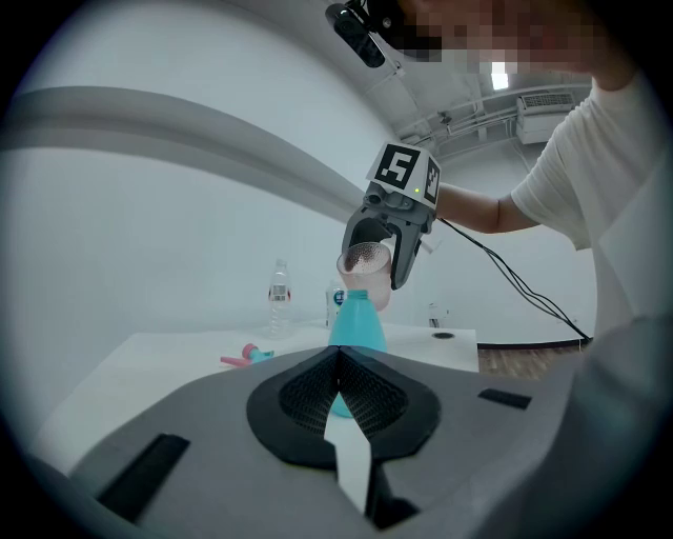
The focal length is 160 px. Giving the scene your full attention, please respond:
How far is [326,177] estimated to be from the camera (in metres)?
0.765

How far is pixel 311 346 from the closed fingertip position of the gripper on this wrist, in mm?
293

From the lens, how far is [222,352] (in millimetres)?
277

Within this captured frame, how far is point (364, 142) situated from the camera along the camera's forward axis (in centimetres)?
103.5

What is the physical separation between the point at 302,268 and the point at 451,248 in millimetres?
2342

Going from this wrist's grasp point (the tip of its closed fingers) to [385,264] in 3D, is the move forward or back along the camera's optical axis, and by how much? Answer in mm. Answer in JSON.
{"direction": "forward", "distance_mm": 90}

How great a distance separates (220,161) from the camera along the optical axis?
1.576ft

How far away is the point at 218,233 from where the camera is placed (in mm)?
484

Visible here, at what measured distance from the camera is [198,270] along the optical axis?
429 millimetres

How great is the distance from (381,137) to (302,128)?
1.212 metres

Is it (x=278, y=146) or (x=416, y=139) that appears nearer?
(x=278, y=146)

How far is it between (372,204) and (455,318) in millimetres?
2499

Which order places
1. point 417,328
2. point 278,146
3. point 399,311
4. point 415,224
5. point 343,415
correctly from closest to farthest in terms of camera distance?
1. point 343,415
2. point 415,224
3. point 417,328
4. point 278,146
5. point 399,311

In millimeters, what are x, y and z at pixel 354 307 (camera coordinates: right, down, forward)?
(20, 42, 171)

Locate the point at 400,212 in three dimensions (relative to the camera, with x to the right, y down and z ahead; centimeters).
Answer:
(8.8, -8.0, 20.3)

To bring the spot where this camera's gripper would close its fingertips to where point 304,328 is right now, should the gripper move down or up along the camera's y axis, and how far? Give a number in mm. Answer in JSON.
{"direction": "down", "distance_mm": 158}

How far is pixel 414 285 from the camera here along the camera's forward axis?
184.3 centimetres

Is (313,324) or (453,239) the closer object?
(313,324)

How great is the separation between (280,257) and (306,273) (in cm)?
15.1

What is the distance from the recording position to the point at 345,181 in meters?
0.802

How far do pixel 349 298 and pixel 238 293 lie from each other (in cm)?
50.7

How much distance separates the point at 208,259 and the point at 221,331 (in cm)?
25.1

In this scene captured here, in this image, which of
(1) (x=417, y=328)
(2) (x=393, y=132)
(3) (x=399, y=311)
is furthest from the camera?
(2) (x=393, y=132)

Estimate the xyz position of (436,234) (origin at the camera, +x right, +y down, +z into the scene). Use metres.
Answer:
(1.595, -0.568, 2.243)

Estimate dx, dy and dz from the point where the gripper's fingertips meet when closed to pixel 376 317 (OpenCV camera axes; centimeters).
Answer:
(3.9, 0.2, 6.8)

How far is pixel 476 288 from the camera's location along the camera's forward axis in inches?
69.79

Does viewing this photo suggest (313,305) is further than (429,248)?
No
